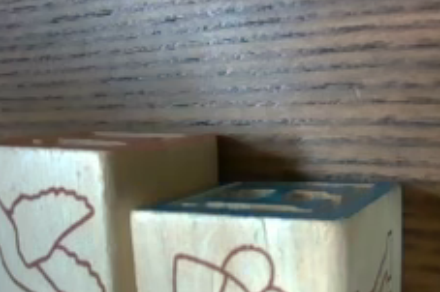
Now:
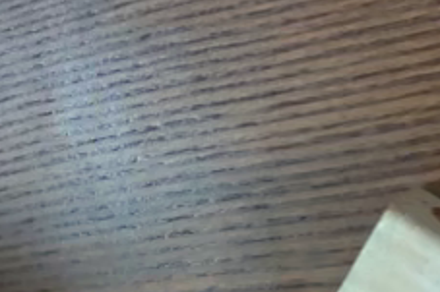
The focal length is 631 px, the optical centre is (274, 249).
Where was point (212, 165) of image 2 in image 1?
out of view
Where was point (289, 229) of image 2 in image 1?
out of view
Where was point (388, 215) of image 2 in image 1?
out of view
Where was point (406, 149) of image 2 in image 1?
out of view
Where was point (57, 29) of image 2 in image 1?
out of view
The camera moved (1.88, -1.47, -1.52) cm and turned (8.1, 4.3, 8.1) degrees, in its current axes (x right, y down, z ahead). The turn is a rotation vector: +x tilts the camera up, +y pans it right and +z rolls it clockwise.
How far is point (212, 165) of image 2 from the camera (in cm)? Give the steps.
Match in image 1: out of view, so can't triangulate
Depth by eye ≈ 10.9 cm
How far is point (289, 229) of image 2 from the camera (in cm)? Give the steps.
Match in image 1: out of view, so can't triangulate
Depth by eye ≈ 10.6 cm
